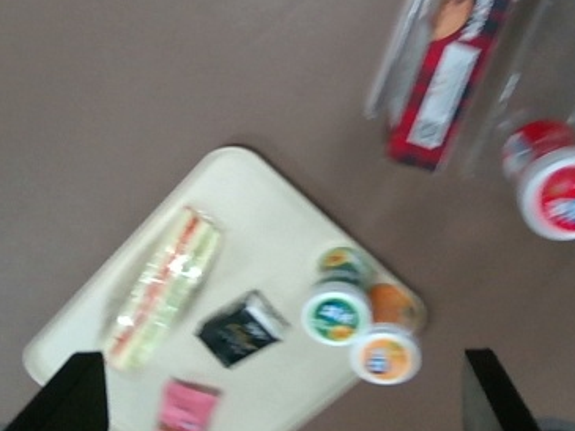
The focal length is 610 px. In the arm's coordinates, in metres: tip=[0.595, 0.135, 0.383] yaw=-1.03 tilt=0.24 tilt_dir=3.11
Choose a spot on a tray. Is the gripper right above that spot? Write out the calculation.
Tray: at (273, 224)
Going straight down, the gripper lands at: (378, 61)
Error right in the image ≈ -0.099 m
Error up in the image ≈ -0.157 m
Image right, in the arm's axes = (cos(yaw), sin(yaw)) = (cos(-1.03), sin(-1.03)) = (0.515, -0.857)
Image up, in the arm's axes = (-sin(yaw), cos(yaw)) = (0.857, 0.515)
Move = error right × image right + error up × image up = -0.099 × (0.515, -0.857) + (-0.157) × (0.857, 0.515) = (-0.186, 0.004) m
New position = tip + move = (0.595, 0.135) + (-0.186, 0.004) = (0.409, 0.139) m
Length of the move = √((-0.186)² + 0.004²) = 0.186 m
Lined up (within 0.02 m)? 0.186 ≥ 0.02, so no
